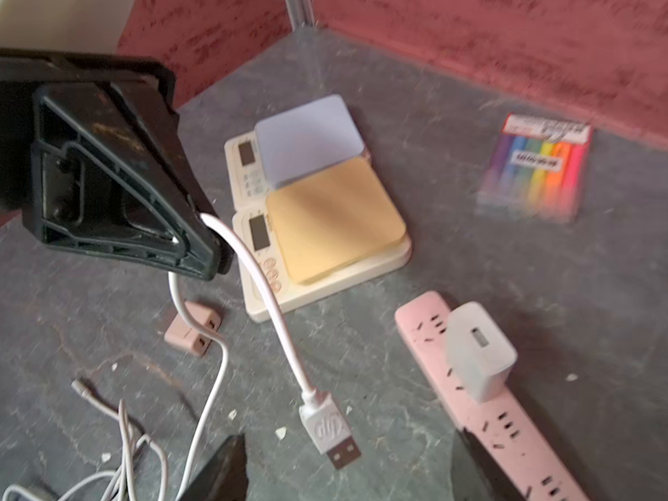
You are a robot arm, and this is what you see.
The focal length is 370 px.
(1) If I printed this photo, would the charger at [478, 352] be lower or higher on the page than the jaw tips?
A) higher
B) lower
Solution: A
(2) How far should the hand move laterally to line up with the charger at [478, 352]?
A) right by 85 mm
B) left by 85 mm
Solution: A
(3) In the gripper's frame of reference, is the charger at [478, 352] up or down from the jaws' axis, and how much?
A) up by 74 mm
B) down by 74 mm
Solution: B
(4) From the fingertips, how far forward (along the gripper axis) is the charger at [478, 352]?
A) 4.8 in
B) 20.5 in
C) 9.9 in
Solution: A
